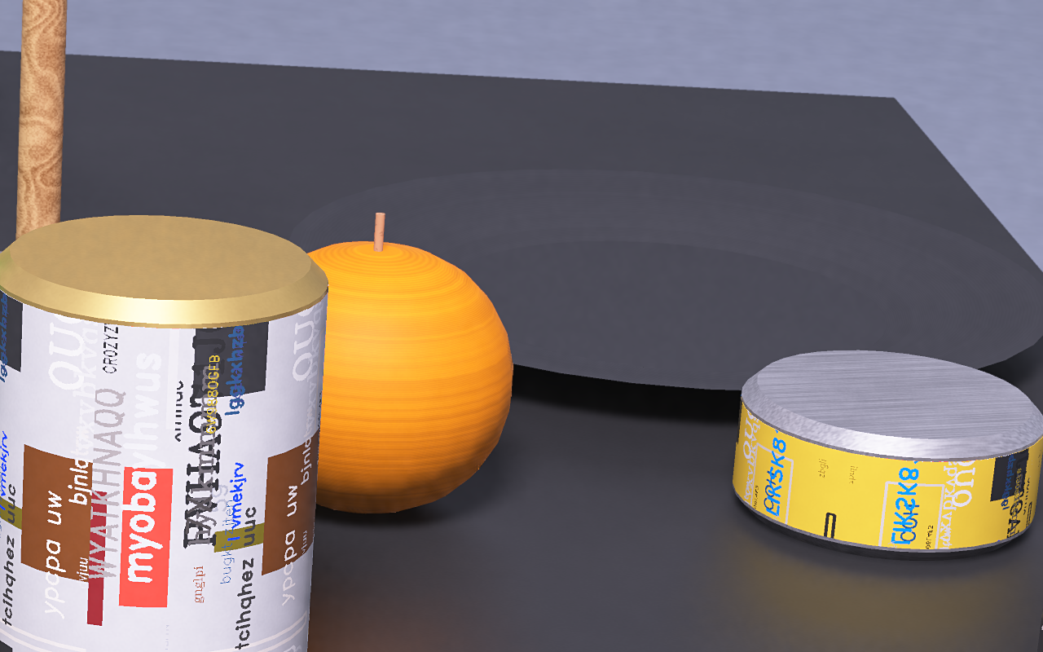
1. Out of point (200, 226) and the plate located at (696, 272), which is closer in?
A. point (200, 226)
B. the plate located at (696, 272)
A
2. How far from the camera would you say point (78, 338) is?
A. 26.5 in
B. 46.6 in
A
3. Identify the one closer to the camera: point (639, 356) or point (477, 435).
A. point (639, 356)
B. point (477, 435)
B
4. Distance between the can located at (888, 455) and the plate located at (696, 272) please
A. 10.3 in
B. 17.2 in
A
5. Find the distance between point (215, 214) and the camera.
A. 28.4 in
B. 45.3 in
B
